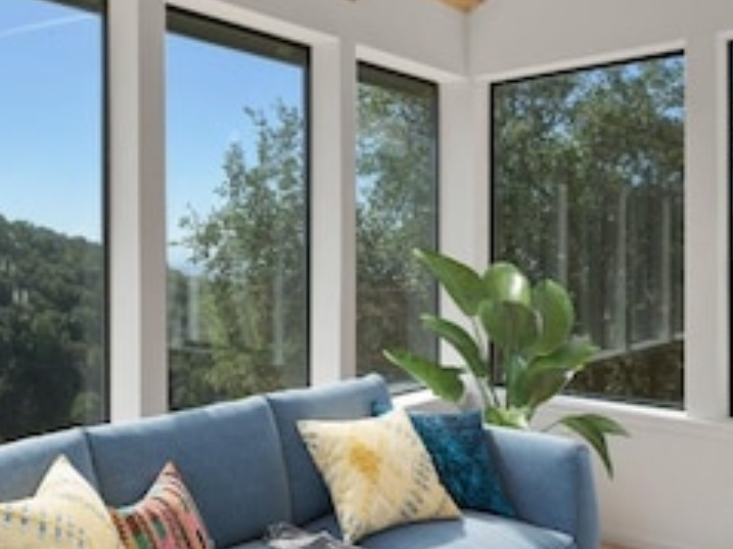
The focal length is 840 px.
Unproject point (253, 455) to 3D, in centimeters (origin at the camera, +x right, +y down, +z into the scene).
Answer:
(-36, 55, 256)

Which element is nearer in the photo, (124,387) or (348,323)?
(124,387)

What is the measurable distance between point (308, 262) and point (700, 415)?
5.86 ft

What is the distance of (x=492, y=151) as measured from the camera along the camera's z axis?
180 inches

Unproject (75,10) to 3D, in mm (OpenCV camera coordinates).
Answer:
(-1020, -921, 2764)

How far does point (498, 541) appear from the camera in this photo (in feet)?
8.57

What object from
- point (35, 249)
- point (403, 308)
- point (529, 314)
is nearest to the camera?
point (35, 249)

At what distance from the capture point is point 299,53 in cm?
376

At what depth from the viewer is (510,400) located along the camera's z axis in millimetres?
3626

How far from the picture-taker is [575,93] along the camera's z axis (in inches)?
172

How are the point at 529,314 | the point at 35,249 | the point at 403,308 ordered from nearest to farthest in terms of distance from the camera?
the point at 35,249 → the point at 529,314 → the point at 403,308

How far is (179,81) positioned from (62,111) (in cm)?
63

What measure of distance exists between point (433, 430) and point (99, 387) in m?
1.18

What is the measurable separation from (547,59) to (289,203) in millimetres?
1483

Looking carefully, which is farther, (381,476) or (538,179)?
(538,179)

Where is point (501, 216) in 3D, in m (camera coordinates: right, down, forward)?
(0.65, -0.31, 4.57)

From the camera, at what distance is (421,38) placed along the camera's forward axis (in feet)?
13.6

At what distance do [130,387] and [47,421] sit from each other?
31 centimetres

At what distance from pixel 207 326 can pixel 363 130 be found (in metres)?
1.37

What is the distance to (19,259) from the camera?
2.58 meters

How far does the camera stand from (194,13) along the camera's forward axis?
127 inches

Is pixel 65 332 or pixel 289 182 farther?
pixel 289 182

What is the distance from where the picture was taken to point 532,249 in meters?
4.48
